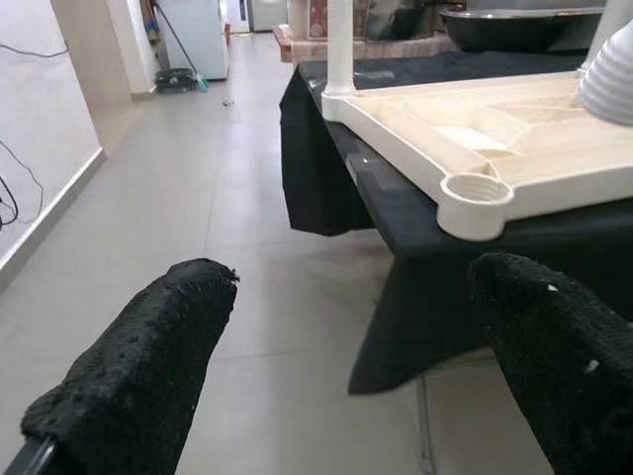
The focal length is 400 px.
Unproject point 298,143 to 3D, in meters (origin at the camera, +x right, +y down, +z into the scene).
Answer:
(-0.056, -0.253, 1.076)

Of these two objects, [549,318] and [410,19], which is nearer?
[549,318]

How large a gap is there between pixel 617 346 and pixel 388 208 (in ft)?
1.071

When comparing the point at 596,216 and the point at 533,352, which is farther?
the point at 596,216

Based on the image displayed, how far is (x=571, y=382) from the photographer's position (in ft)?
0.223

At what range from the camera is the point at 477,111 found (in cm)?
51.8

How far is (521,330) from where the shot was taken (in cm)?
8.0

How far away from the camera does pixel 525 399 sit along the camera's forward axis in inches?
3.22

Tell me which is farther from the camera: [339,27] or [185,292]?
[339,27]

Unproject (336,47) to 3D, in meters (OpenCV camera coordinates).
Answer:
(0.026, -0.279, 0.582)

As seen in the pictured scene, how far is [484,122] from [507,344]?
0.479 meters

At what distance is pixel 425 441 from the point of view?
876mm

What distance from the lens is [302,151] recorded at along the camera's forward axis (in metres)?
1.076

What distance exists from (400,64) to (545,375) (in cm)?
90.0

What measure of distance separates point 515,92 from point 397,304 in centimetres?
40.1

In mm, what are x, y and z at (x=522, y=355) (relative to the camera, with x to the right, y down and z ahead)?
(41, 24, 81)

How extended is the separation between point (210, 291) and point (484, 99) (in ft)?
1.827

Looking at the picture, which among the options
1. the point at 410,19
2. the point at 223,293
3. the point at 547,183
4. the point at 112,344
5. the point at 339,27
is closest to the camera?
the point at 112,344

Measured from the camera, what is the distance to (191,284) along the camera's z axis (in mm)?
82

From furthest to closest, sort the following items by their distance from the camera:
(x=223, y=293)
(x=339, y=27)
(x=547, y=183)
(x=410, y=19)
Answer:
(x=410, y=19), (x=339, y=27), (x=547, y=183), (x=223, y=293)

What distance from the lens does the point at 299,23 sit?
1.260m

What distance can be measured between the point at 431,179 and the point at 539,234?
10.3 cm

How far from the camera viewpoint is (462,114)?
1.713ft
